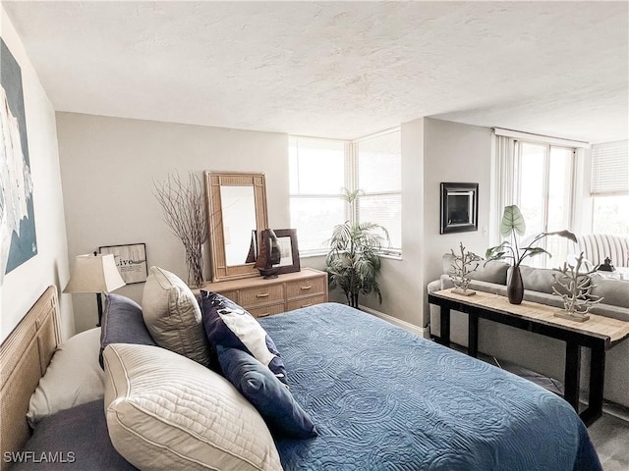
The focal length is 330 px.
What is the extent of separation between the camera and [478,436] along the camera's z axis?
1.21m

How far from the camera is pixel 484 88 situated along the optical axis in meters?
2.74

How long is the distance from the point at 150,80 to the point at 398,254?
315cm

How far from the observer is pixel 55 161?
108 inches

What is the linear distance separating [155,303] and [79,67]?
5.45 ft

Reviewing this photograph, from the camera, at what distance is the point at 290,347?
6.61 ft

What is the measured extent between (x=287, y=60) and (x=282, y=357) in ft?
5.91

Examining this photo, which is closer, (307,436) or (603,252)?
(307,436)

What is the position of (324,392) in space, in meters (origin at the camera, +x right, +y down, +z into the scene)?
(0.05, 0.72, 1.53)

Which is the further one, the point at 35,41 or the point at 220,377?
the point at 35,41

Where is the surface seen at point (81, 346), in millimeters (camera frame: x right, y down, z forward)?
(-1079, 515, 1537)

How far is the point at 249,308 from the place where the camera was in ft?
11.3

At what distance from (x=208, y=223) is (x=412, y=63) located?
2537mm

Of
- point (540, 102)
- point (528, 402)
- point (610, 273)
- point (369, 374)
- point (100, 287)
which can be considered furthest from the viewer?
point (610, 273)

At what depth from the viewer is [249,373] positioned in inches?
46.1

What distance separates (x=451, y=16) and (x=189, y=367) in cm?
194

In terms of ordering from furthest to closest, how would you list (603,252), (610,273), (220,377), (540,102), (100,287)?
(603,252)
(610,273)
(540,102)
(100,287)
(220,377)

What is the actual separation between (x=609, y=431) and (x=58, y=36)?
403 centimetres

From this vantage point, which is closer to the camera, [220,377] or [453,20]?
[220,377]

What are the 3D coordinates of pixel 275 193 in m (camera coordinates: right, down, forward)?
(-0.48, -0.52, 4.12)

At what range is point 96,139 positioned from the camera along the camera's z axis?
3.10 meters

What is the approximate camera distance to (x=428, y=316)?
12.6ft

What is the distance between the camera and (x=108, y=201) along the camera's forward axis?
3.19m
